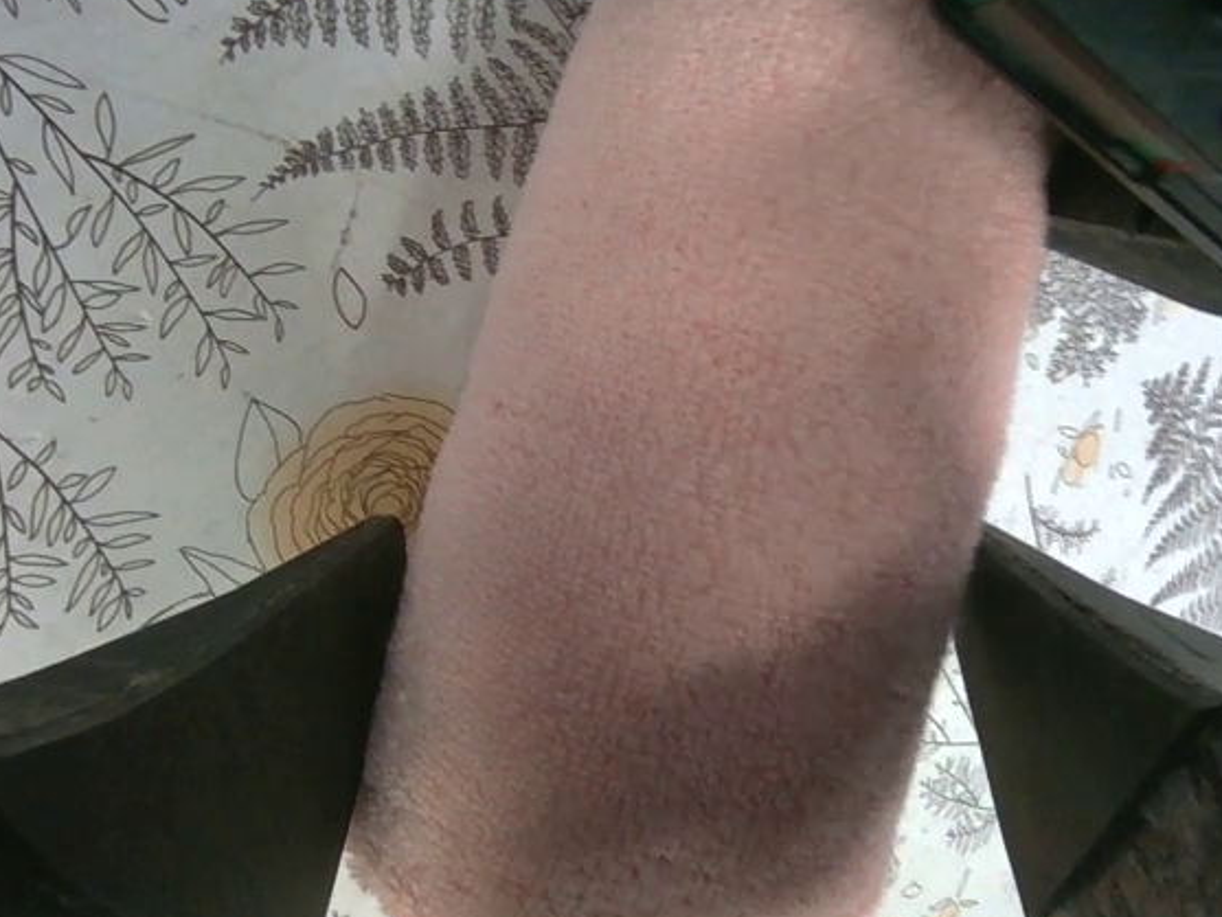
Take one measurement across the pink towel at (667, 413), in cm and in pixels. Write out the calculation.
Real size ≈ 6.7 cm
Opposite edges: (472, 360), (984, 500)
Apparent size = √((984 - 472)² + (500 - 360)²) = 531 px
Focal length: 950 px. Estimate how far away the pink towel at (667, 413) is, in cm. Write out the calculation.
Depth = focal length × real size / apparent size = 950 × 6.7 / 531 = 12.0 cm
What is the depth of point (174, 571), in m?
0.143
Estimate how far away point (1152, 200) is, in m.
0.093
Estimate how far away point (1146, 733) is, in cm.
8.4
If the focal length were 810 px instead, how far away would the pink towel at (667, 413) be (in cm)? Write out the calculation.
Depth = focal length × real size / apparent size = 810 × 6.7 / 531 = 10.2 cm
